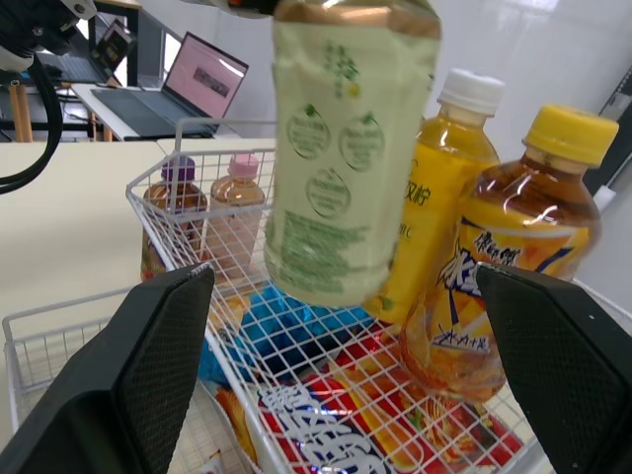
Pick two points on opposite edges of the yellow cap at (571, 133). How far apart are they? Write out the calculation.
Physical size ≈ 1.9 cm
Edges: (563, 157), (579, 111)
Apparent size = √((579 - 563)² + (157 - 111)²) = 49 px
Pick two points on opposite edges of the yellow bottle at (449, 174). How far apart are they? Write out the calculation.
Physical size ≈ 15.9 cm
Edges: (402, 323), (480, 76)
Apparent size = √((480 - 402)² + (323 - 76)²) = 259 px
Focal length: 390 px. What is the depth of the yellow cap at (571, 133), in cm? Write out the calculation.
Distance from the camera = focal length · physical size / apparent size = 390 · 1.9 / 49 = 15.1 cm
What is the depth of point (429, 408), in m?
0.301
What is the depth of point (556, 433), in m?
0.072
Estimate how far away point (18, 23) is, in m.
0.225
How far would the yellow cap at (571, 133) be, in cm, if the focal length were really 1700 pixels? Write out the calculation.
Distance from the camera = focal length · physical size / apparent size = 1700 · 1.9 / 49 = 65.9 cm
